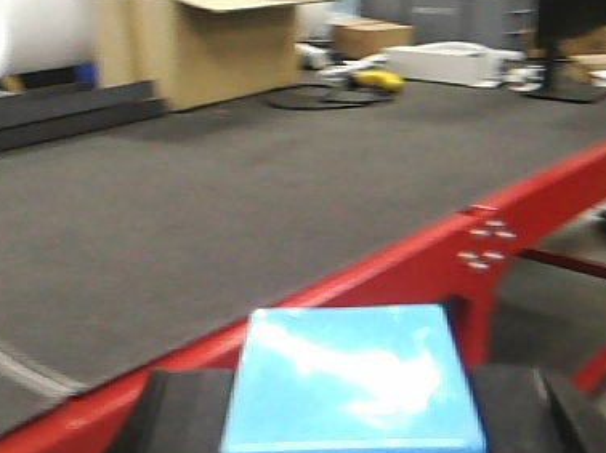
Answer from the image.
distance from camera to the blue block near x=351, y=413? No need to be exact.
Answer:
Around 98 mm
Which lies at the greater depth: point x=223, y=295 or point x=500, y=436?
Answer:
Point x=223, y=295
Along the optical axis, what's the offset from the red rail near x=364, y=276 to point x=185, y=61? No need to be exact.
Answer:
Around 825 mm
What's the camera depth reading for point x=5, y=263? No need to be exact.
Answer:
Around 1020 mm
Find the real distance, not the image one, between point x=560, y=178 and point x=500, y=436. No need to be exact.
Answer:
Around 1217 mm
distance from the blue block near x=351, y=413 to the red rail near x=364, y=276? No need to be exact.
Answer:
Around 840 mm
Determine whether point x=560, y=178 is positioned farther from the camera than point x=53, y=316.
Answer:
Yes
